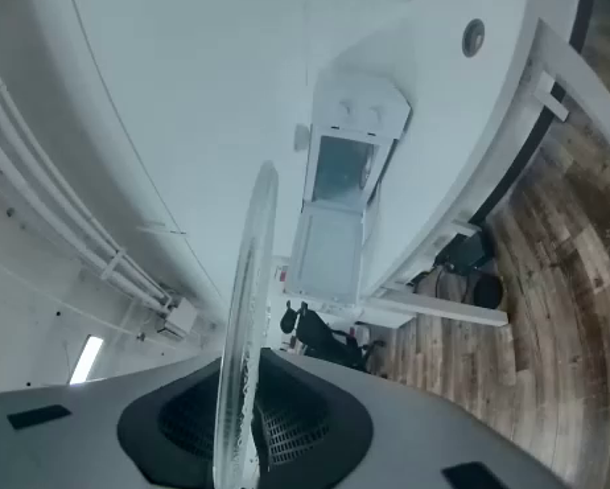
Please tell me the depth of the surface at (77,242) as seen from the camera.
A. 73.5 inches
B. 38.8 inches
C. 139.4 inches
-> B.
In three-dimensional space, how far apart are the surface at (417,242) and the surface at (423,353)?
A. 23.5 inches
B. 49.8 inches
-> B.
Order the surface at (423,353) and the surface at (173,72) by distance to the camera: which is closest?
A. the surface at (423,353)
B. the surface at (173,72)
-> B.
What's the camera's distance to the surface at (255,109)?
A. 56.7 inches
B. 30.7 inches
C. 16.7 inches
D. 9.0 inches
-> B.
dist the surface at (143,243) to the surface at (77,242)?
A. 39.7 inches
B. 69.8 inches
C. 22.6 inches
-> A.
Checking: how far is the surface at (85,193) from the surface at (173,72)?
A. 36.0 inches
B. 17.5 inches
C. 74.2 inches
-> C.
